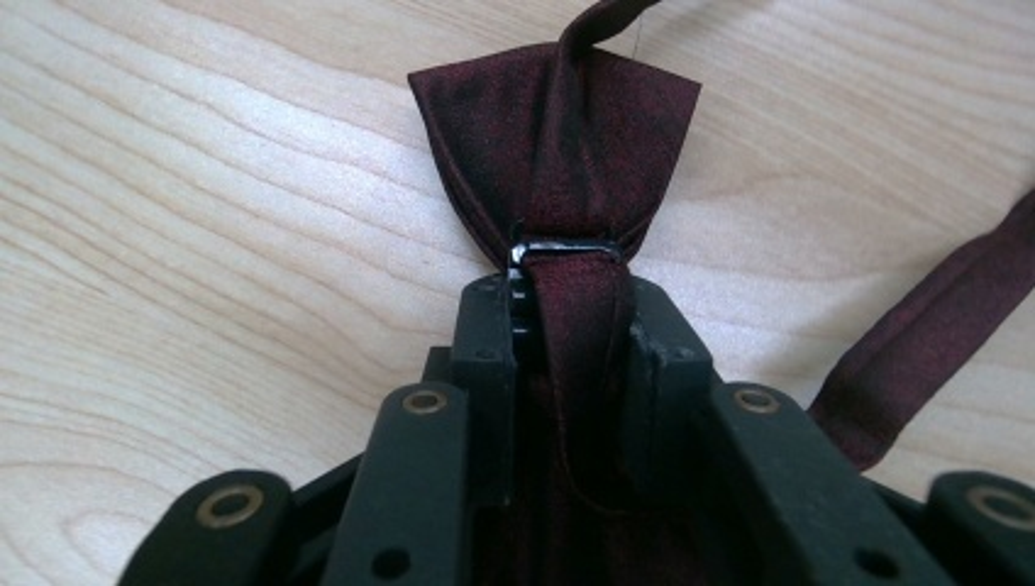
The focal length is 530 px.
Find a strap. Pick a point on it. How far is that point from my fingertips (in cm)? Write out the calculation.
Where the fingertips would meet: pixel (558, 323), depth ≈ 11.2 cm
Strap: pixel (926, 330), depth ≈ 9.5 cm
Ahead = object depth − fingertip depth = 9.5 − 11.2 = -1.7 cm
Right of the fingertips ≈ 6.5 cm
Down from the fingertips ≈ 0.0 cm
Straight-line distance = √(ahead² + right² + down²) = √((-1.7)² + 6.5² + 0.0²) = 6.7 cm
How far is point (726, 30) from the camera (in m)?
0.12
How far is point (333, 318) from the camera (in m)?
0.11
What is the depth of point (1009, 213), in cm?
11.6
